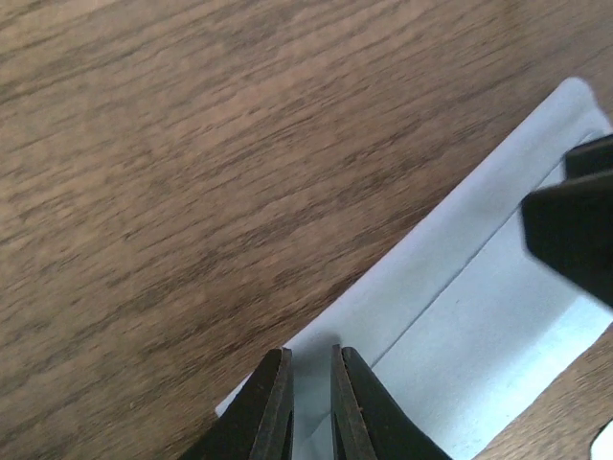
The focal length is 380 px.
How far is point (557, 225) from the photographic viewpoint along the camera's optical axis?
68 mm

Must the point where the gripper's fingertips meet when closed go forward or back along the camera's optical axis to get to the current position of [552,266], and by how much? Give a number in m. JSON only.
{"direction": "back", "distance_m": 0.021}

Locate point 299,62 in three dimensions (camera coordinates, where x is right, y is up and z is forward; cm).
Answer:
(-0.3, 4.9, 10.8)

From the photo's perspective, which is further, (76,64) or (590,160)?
(76,64)

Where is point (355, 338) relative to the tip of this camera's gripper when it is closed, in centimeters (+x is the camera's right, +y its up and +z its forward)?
(1.2, 0.6, 0.6)

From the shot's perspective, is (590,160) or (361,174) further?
(361,174)

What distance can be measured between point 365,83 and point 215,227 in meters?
0.060

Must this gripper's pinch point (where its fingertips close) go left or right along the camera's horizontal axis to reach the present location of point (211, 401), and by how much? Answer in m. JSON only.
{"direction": "left", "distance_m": 0.027}

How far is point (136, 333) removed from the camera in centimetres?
10.0

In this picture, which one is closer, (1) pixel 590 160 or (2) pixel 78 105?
(1) pixel 590 160

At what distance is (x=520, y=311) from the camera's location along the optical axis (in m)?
0.103

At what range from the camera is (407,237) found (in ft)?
0.343

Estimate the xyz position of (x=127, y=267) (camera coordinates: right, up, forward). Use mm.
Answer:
(-49, -9, 101)

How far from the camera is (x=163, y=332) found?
0.328 feet

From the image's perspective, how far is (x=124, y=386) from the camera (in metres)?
0.098

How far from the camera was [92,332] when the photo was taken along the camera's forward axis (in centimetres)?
9.9

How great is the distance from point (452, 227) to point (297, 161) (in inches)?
1.86

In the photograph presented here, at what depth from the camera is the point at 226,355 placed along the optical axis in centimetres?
10.0

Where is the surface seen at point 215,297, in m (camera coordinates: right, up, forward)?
(-0.026, -0.017, 0.101)

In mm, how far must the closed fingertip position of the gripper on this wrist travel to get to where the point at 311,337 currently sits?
9

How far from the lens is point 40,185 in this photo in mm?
101

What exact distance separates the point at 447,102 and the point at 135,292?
0.103 metres

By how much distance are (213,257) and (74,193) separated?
42mm

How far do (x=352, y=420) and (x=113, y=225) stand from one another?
0.080m

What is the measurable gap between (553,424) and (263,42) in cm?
13.6
